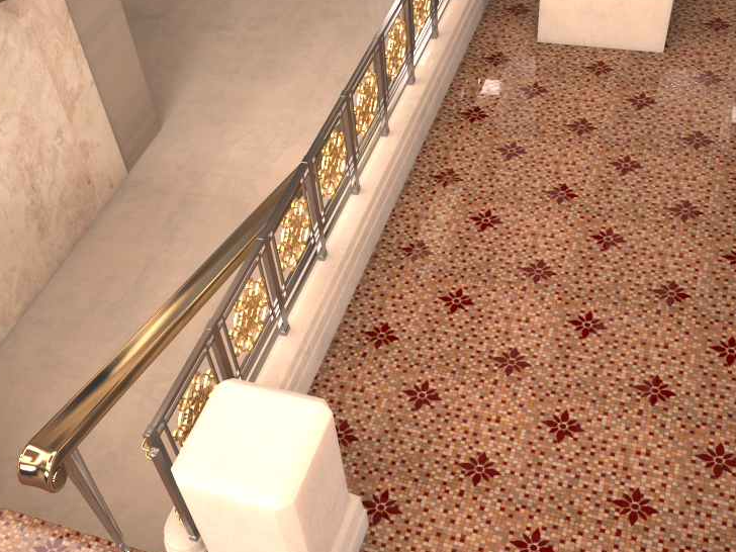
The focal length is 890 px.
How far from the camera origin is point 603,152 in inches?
181

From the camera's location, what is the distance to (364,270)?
416 centimetres

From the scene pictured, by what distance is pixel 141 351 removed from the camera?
10.0ft

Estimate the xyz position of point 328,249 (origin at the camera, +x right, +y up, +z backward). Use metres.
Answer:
(-0.18, 0.12, -3.91)

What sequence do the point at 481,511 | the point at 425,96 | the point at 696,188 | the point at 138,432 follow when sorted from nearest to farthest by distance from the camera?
the point at 481,511 → the point at 696,188 → the point at 425,96 → the point at 138,432

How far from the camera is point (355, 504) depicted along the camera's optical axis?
3048 millimetres

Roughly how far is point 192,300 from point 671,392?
74.9 inches

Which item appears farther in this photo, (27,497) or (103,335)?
(103,335)

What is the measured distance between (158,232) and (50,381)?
6.58ft

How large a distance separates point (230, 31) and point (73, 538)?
30.6ft

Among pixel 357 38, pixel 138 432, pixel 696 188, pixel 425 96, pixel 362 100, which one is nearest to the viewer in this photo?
pixel 362 100

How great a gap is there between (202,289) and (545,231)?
5.60 feet

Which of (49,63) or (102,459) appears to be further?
(49,63)

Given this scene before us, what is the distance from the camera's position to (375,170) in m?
4.26

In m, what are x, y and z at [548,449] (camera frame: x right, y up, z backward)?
(0.69, -0.66, -3.40)

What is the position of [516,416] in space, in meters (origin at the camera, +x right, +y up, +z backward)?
(0.58, -0.55, -3.52)

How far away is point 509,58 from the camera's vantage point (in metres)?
5.26

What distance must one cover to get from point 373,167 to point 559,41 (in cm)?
170

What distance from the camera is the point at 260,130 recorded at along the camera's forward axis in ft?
33.0

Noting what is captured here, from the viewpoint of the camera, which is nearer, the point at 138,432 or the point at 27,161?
the point at 138,432

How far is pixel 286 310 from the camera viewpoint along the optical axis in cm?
356

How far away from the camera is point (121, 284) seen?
8540 millimetres

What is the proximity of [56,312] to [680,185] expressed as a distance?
602 centimetres
